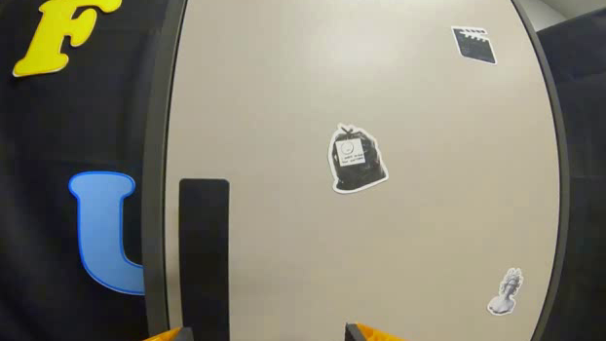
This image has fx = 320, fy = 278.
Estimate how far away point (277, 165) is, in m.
0.200
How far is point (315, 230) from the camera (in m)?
0.200
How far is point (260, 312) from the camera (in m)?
0.197
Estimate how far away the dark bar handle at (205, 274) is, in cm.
20.7
